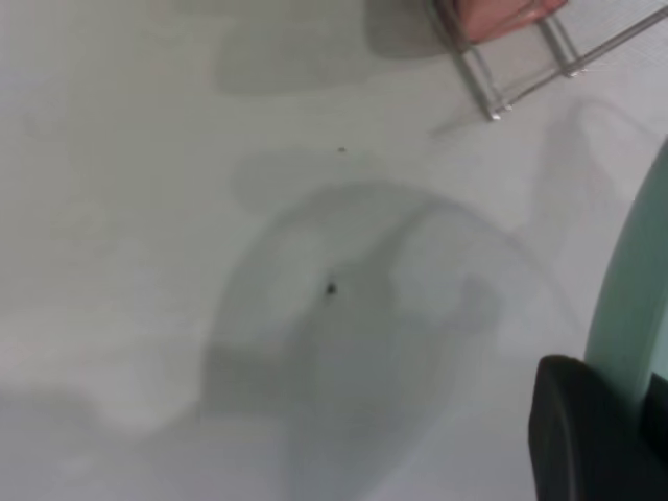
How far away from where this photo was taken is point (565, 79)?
1.204 ft

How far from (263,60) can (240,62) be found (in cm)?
1.0

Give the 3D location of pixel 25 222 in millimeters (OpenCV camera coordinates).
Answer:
(-102, -11, 209)

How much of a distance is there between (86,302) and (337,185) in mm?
113

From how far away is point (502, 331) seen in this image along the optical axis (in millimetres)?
307

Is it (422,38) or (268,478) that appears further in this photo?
(422,38)

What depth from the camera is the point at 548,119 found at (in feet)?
1.165

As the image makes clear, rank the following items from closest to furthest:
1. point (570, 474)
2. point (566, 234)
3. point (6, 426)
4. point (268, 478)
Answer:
point (570, 474), point (6, 426), point (268, 478), point (566, 234)

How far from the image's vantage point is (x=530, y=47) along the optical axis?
35.5 cm

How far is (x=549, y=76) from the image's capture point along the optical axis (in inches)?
13.49

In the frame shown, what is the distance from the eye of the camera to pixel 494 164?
324mm

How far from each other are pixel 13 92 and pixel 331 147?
0.400ft

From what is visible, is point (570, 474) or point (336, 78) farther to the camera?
point (336, 78)

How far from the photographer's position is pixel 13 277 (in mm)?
204

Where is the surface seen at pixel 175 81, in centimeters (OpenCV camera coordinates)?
(-6.4, -6.8, 24.8)

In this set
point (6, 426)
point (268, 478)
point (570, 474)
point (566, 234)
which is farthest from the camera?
point (566, 234)

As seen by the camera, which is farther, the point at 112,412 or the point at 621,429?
the point at 112,412

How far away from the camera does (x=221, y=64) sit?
260mm

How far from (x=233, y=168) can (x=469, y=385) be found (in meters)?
0.143

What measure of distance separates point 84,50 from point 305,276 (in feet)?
0.380

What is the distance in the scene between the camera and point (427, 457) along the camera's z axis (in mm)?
272

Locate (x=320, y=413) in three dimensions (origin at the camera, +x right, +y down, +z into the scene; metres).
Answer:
(-0.008, 0.061, 0.250)

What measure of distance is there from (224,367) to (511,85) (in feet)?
0.707
